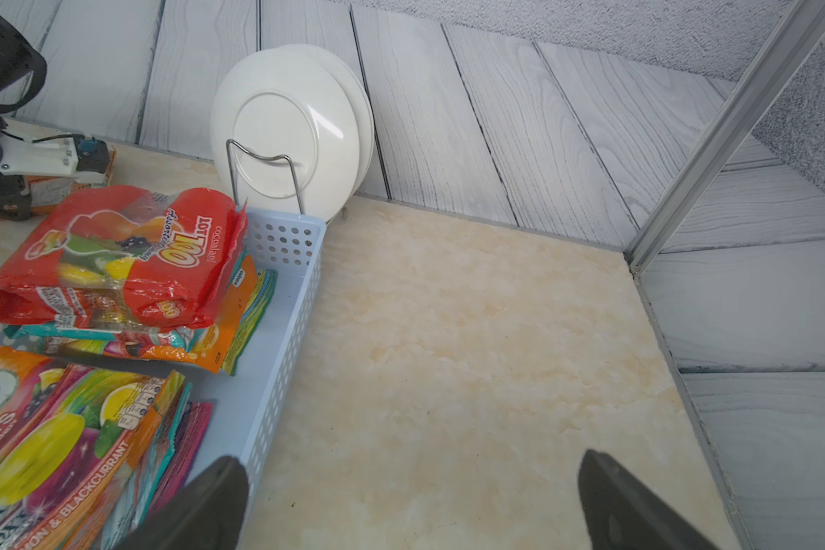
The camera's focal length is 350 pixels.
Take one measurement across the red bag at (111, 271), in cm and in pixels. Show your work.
Actual size ≈ 12.2 cm
Edges: (111, 322), (112, 186)
Size in pixels = √((112 − 111)² + (322 − 186)²) = 136 px
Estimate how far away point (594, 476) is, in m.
0.082
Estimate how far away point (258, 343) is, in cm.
36.4
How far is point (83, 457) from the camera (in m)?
0.223
